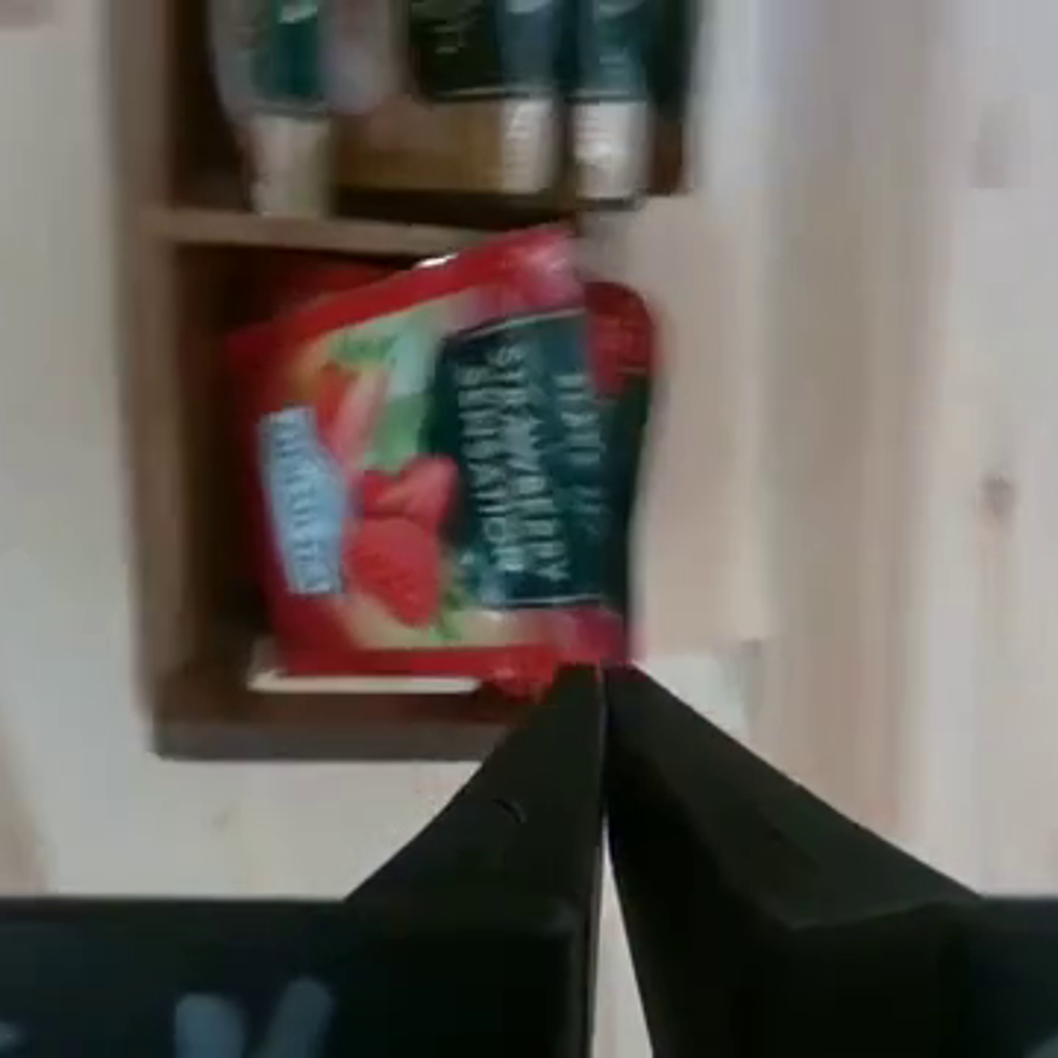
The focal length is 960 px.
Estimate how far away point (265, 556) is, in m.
0.165
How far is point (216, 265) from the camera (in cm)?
15.1
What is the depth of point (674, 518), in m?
0.218
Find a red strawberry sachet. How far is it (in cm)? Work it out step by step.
Pixel: (424, 409)
Endpoints: (398, 274), (460, 675)
Span in the image = sqrt((460 - 398)^2 + (675 - 274)^2) = 406 px
Physical span: about 6.3 cm
Depth = focal length * physical span / span in the image = 960 * 6.3 / 406 = 14.9 cm
